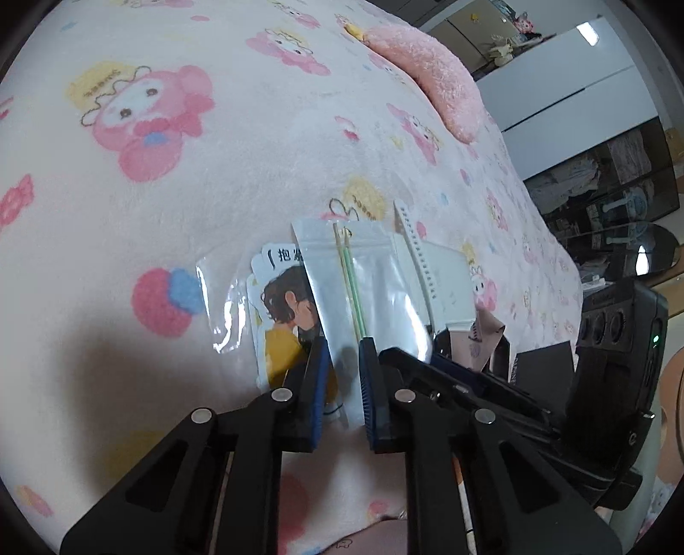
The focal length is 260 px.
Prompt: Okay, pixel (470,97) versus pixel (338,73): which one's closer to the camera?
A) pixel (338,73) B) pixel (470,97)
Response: A

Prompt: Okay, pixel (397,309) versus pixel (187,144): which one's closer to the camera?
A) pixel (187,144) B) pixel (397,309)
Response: A

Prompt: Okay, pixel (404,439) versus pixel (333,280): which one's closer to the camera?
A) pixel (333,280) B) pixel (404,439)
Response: B

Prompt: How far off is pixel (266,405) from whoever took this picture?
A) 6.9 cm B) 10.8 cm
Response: A

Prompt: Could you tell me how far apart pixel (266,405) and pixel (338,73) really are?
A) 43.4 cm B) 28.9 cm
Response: B

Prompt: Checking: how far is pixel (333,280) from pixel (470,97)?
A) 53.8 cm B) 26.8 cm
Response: A

